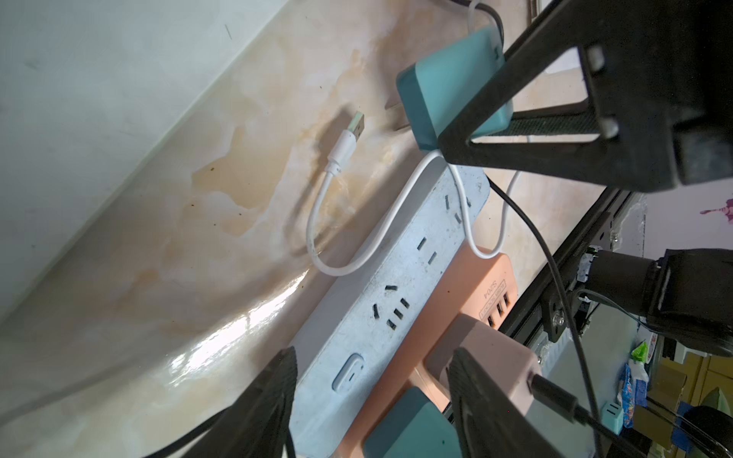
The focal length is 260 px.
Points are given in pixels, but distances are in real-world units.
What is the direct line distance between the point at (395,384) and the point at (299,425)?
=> 0.054 m.
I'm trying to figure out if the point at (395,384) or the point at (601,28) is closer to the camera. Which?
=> The point at (601,28).
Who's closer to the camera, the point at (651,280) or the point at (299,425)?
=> The point at (299,425).
